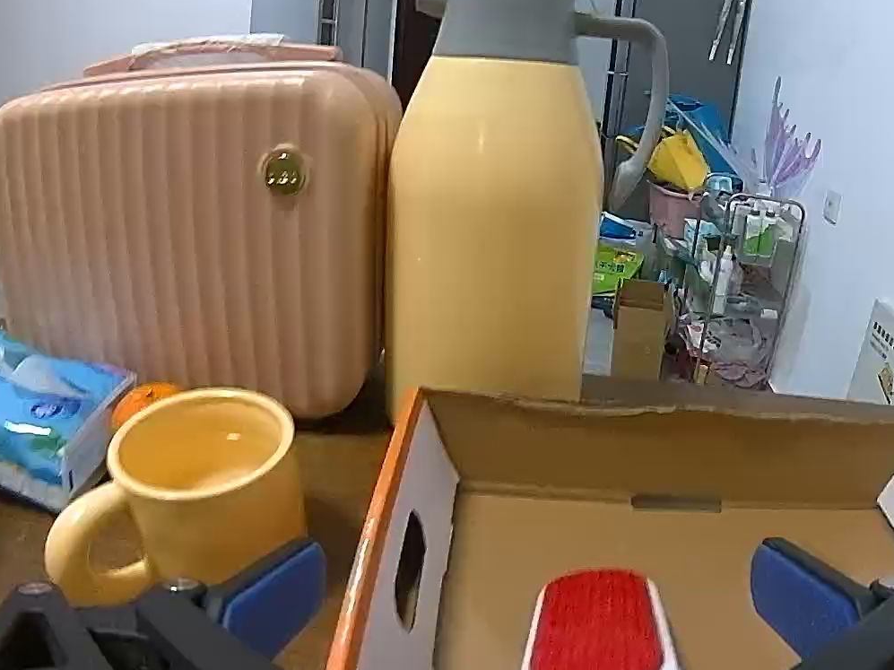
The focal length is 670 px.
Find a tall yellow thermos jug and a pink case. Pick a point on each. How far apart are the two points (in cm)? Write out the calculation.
Tall yellow thermos jug: at (493, 201), depth ≈ 37.6 cm
Pink case: at (183, 211), depth ≈ 36.5 cm
Difference in the image plane ≈ 19.4 cm
Depth difference = 37.6 - 36.5 = 1.1 cm
Total distance = √(difference in the image plane² + depth difference²) = √(19.4² + 1.1²) = 19.4 cm
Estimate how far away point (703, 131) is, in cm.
220.5
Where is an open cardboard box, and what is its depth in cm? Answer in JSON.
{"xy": [678, 439], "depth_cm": 39.2}
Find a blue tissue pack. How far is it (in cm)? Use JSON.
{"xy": [18, 413], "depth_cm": 30.7}
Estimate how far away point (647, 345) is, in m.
2.153
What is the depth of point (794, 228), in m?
1.886
